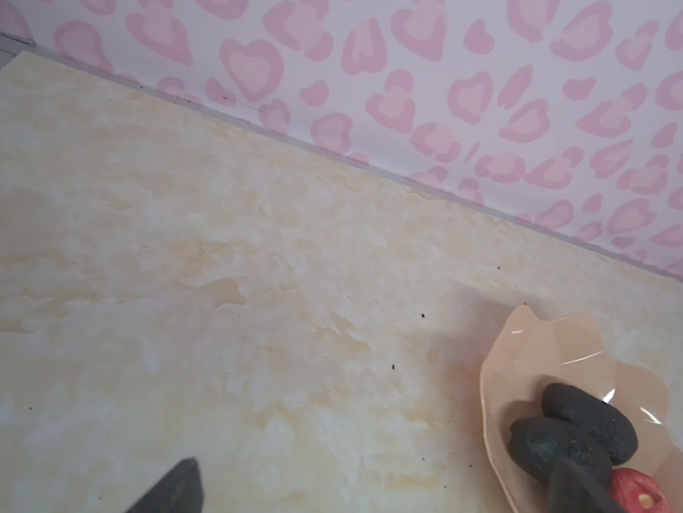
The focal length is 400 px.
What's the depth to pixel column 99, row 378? 304 millimetres
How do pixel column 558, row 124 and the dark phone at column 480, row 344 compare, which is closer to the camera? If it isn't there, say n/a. n/a
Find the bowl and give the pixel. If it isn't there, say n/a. column 513, row 344
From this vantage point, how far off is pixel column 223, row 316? 359 millimetres
